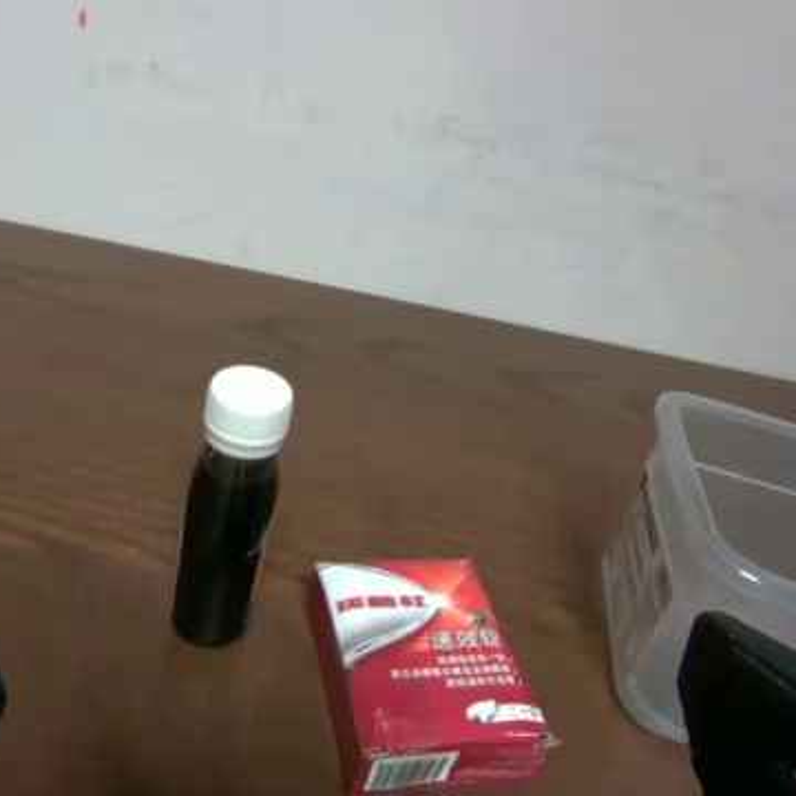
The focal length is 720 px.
If you kept only the pixel columns with index below width / 2, would the dark bottle at [233, 496] still be visible?
yes
In a selfie-style mirrored version of this photo, is the dark bottle at [233, 496] on the right side?
yes
